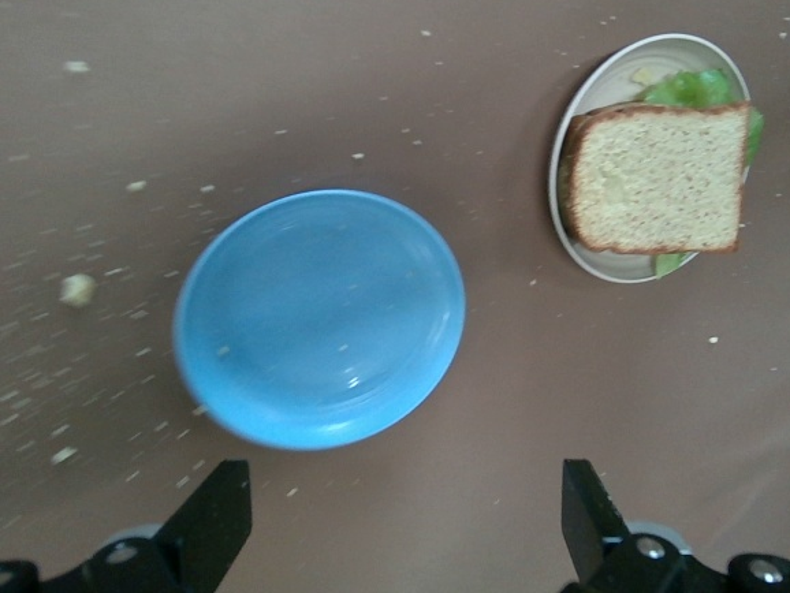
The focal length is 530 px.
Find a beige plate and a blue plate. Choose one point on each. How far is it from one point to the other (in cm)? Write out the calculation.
Beige plate: at (666, 53), depth ≈ 40.8 cm
Blue plate: at (320, 312), depth ≈ 38.4 cm
Offset across the image ≈ 32.8 cm
Depth offset = 40.8 - 38.4 = 2.4 cm
Total distance = √(offset across the image² + depth offset²) = √(32.8² + 2.4²) = 32.9 cm
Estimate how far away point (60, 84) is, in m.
0.290
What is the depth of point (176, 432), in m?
0.382
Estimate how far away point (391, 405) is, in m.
0.422
